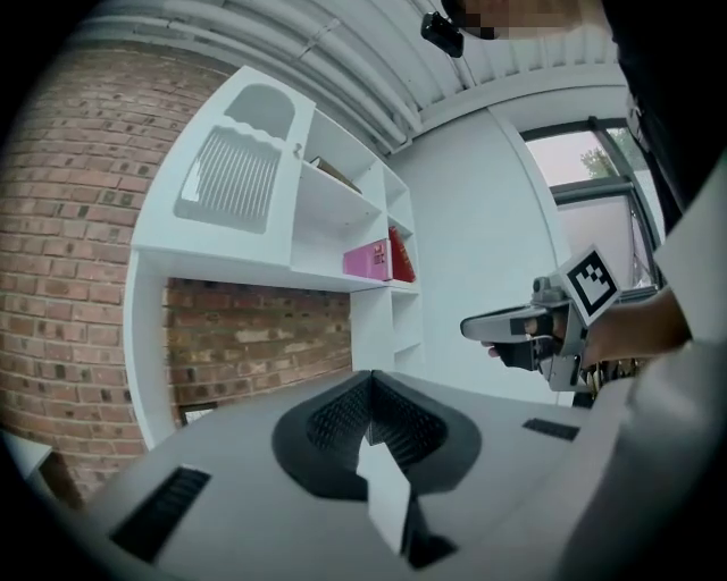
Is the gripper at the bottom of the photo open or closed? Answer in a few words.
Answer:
It looks closed.
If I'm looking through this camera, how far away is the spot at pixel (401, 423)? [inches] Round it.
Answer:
3
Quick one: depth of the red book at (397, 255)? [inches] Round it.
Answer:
30
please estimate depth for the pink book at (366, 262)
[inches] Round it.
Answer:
27
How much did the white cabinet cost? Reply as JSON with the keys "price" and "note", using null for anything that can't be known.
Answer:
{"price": null, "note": "The photo doesn't show what the cabinet cost, so I can't tell."}
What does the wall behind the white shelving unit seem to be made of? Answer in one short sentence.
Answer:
It seems to be made of reddish-brown bricks.
